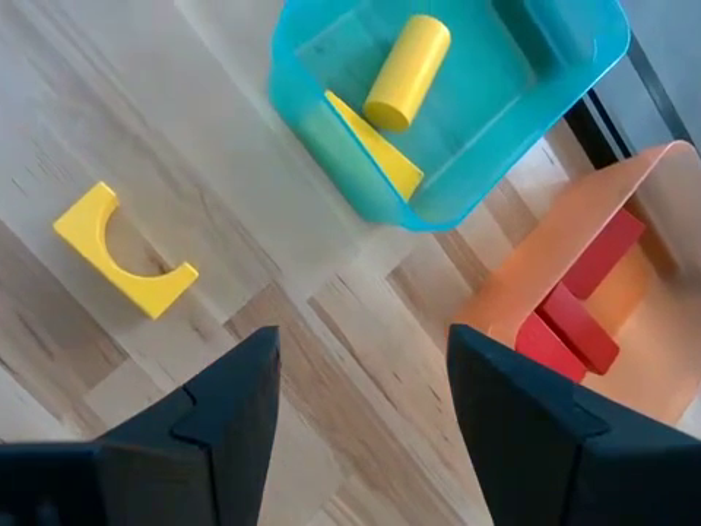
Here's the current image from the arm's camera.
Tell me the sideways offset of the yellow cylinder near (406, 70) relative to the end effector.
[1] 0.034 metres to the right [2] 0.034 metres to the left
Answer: [1] 0.034 metres to the right
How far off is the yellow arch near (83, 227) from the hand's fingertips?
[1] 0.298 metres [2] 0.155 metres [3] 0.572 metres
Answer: [2] 0.155 metres
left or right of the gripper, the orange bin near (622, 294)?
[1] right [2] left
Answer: [1] right
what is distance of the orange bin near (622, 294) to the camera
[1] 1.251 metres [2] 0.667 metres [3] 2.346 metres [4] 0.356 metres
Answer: [4] 0.356 metres
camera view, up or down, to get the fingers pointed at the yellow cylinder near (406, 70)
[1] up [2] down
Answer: [1] up
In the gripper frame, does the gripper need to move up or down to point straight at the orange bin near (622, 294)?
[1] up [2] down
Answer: [2] down
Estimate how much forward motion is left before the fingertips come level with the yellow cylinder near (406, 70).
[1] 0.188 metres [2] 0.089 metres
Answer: [1] 0.188 metres
